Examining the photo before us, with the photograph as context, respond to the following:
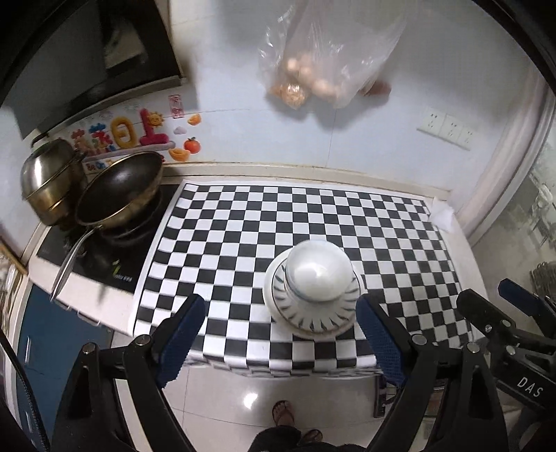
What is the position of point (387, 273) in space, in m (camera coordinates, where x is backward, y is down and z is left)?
(-0.476, 0.094, -0.269)

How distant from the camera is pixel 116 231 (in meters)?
0.438

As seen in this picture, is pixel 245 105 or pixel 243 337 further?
pixel 245 105

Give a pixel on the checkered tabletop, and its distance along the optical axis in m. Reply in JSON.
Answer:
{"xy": [243, 226], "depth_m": 0.554}

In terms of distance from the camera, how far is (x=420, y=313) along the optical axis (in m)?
0.404

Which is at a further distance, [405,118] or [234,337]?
[405,118]

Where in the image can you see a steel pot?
(48,181)

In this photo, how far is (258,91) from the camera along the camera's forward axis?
0.472 metres

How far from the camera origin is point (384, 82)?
38.6 centimetres

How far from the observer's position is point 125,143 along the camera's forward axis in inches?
23.10

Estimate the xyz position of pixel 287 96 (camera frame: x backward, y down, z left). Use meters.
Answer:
(-0.440, -0.340, -0.019)

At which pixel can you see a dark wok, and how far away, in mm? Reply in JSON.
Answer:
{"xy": [117, 187], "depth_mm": 540}

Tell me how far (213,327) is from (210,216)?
309 millimetres

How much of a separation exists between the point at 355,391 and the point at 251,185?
115.3 centimetres

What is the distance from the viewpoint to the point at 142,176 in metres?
0.553

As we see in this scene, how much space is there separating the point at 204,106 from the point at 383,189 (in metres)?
0.643

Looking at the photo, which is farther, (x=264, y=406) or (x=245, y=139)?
(x=264, y=406)

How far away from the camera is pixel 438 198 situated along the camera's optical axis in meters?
0.669

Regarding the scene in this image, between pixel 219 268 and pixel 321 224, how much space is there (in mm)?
289

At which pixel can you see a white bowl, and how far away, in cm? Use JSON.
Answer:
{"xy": [320, 271], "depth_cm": 37.6}

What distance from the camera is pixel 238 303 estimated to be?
426 mm
